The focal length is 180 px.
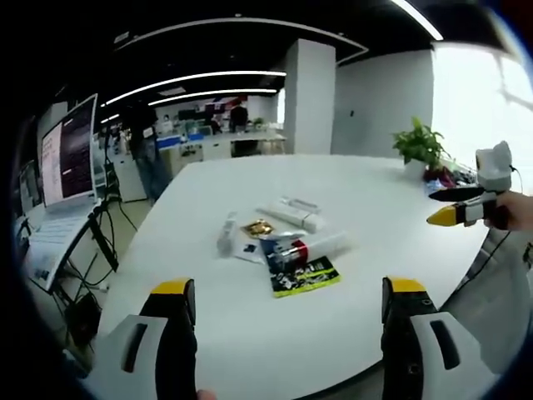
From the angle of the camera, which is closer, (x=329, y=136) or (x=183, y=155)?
(x=329, y=136)

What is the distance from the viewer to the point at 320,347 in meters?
0.17

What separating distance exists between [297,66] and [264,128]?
8.988 ft

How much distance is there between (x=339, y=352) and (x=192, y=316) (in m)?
0.20

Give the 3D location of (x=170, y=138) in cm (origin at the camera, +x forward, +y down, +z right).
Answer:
(204.6, -97.1, -164.8)

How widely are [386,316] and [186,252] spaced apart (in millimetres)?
360

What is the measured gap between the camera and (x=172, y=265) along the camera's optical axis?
281 mm

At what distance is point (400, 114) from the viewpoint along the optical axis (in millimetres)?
1970

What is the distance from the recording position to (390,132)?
2242 millimetres

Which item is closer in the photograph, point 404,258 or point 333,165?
point 404,258

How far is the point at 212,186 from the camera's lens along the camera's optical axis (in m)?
0.64

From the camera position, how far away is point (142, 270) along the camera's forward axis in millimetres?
251

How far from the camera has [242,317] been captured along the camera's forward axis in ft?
0.68

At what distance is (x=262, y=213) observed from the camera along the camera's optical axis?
18.82 inches

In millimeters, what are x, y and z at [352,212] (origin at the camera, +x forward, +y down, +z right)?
(491, 19, 203)

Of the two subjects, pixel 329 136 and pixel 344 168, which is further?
pixel 329 136

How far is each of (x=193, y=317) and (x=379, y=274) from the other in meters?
0.31
